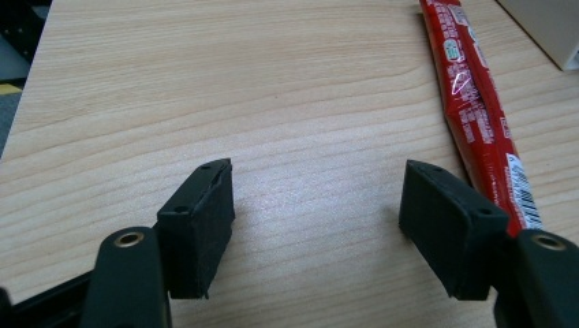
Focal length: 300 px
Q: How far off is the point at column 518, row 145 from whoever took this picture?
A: Approximately 12.5 cm
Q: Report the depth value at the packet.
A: Approximately 12.0 cm
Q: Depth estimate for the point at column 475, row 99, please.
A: Approximately 12.4 cm
